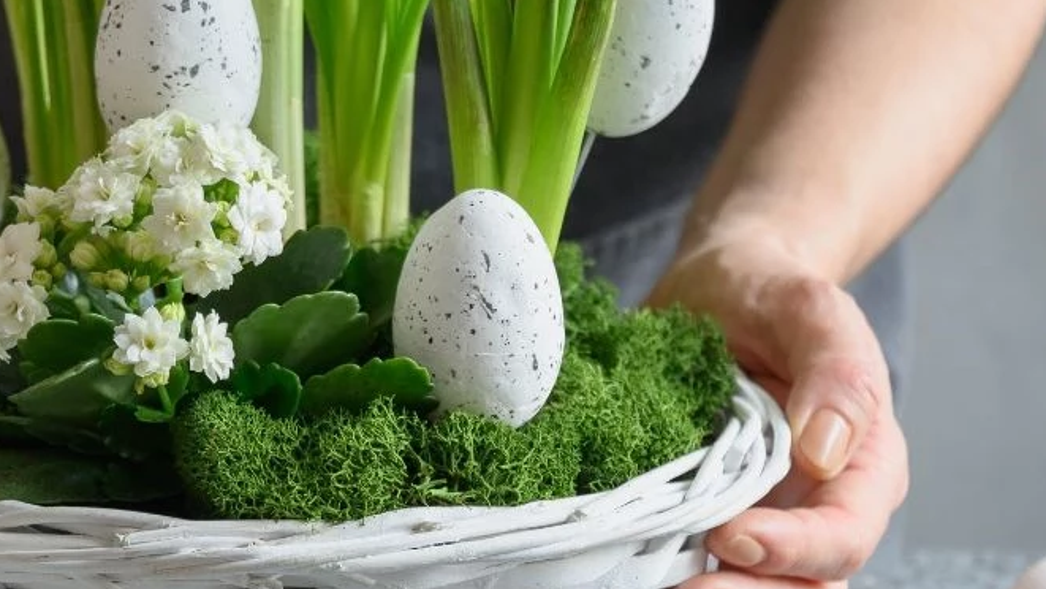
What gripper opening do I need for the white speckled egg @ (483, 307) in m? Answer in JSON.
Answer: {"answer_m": 0.042}
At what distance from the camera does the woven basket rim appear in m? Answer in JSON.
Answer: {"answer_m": 0.690}
